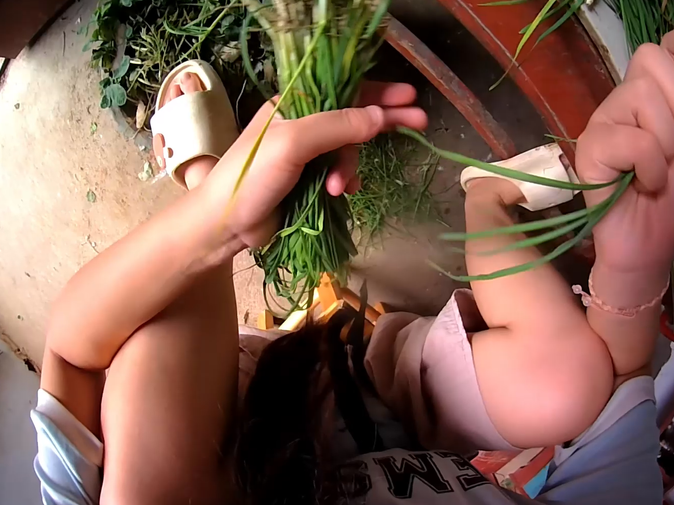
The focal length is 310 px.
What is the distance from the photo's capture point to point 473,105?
1.330ft

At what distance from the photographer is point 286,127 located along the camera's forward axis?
13.6 centimetres

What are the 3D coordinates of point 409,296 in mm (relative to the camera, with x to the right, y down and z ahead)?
(191, 119, 809)

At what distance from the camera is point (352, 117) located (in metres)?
0.139

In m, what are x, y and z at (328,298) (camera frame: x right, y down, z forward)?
(-0.017, 0.086, 0.588)

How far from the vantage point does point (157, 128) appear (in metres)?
0.311

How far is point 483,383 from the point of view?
241 millimetres

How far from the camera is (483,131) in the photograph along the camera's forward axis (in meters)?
0.428

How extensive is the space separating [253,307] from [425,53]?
692 millimetres

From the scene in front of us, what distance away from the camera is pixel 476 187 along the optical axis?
53.3 centimetres

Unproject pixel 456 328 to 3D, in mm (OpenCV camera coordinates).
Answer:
(124, 82, 307)

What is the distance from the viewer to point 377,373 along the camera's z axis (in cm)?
36.4

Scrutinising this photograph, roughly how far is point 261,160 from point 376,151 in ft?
1.937

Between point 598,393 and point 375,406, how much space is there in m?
0.254

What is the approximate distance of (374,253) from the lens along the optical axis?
2.531 ft
